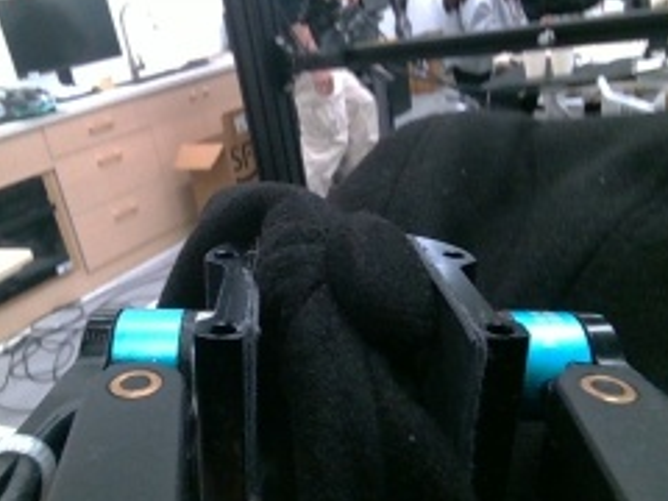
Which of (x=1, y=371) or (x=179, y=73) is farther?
(x=179, y=73)

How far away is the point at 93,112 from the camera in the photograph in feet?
8.98

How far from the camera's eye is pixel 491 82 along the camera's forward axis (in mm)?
2019

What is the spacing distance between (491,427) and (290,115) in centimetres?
128.0

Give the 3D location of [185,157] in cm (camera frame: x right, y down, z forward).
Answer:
(-76.5, -47.6, 304.1)

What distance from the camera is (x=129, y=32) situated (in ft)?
10.69

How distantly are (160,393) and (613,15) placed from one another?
1.01 metres

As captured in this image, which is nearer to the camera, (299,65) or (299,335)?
(299,335)

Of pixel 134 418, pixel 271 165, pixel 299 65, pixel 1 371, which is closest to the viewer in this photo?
pixel 134 418

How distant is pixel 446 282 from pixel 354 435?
2.8 cm

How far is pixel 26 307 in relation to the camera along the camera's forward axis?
2534mm

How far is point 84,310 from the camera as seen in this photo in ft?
8.64

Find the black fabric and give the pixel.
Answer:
(661, 249)

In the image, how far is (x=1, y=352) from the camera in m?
2.37

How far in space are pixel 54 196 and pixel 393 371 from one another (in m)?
2.83

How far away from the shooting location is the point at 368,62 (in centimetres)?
115.9

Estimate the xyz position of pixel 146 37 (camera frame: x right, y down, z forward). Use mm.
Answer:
(-1069, -1208, 3354)

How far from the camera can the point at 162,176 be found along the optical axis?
10.135ft
